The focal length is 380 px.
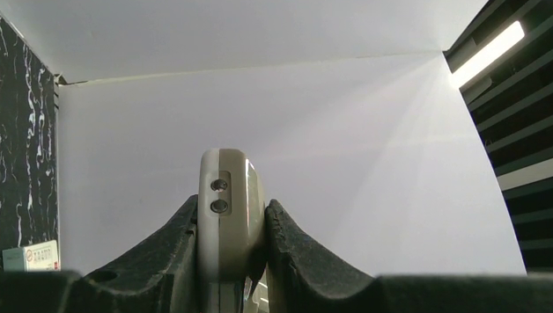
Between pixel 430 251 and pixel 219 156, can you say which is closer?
pixel 219 156

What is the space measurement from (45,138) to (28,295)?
80.2 cm

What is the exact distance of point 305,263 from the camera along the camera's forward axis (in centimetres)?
8.6

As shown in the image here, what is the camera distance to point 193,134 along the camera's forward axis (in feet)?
2.866

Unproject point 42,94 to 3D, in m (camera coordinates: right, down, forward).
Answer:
(-0.468, -0.125, 0.719)

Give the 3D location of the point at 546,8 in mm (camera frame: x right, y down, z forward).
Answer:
(1479, -817, 2233)

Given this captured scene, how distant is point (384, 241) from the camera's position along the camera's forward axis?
0.843 meters

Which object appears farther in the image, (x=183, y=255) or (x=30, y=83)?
(x=30, y=83)

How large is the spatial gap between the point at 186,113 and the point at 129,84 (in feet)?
0.529

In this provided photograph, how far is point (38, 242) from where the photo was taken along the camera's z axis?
0.615 meters

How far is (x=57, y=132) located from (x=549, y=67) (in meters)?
2.504

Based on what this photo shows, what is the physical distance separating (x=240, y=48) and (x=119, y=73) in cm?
29.4

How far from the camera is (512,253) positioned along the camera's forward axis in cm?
86.6

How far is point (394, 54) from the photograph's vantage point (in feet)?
3.284

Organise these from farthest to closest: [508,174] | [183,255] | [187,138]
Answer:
[508,174], [187,138], [183,255]

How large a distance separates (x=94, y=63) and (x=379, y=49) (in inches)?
26.58

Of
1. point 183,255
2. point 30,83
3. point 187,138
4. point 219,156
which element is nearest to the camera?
point 183,255

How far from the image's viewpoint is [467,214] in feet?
2.895

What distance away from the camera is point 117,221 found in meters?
0.793

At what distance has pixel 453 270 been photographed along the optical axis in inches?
33.13

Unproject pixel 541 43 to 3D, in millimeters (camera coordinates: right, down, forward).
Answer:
(1489, -639, 2287)

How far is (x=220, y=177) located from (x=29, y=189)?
638 millimetres
